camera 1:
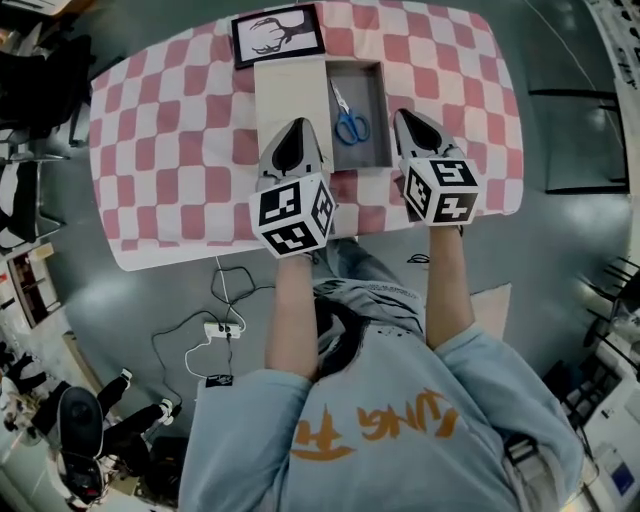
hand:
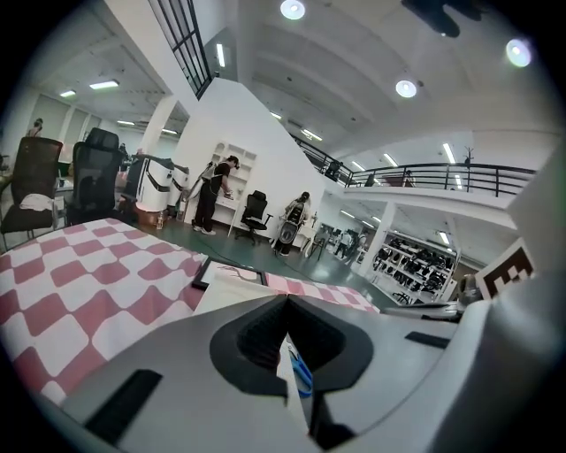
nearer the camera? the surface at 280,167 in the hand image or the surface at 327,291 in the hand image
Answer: the surface at 327,291 in the hand image
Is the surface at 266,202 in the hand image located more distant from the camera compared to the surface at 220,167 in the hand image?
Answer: yes
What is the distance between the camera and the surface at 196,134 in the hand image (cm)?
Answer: roughly 230 centimetres
